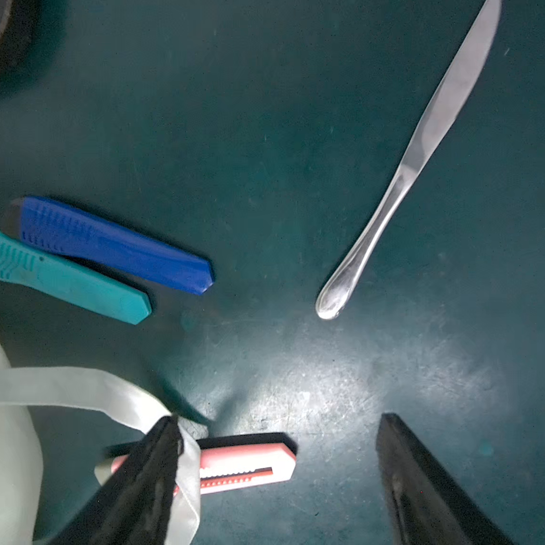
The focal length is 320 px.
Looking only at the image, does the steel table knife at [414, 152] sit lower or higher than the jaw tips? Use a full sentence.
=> The steel table knife at [414, 152] is higher in the image.
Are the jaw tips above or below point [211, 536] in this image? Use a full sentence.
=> In the image, the jaw tips are above point [211, 536].
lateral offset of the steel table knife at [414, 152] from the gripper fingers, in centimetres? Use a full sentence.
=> Measured sideways from the fingers, the position of the steel table knife at [414, 152] is 8.1 cm right.
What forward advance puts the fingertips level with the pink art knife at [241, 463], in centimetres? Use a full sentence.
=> In the pointing direction, the distance still to close between the jaws and the pink art knife at [241, 463] is 8.5 cm.
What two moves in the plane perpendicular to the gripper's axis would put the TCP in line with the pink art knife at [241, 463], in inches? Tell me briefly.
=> Go 0.9 in left and 5.7 in down.
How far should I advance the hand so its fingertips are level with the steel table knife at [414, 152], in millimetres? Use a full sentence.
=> Ignoring sideways offset, the steel table knife at [414, 152] is ahead of the fingertips along the approach axis by 132 mm.
